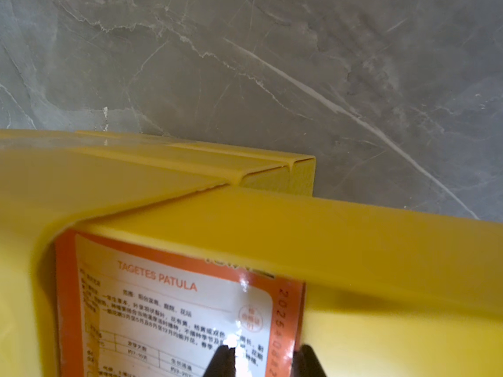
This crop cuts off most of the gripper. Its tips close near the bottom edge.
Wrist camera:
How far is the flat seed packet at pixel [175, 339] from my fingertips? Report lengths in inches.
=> 1.5
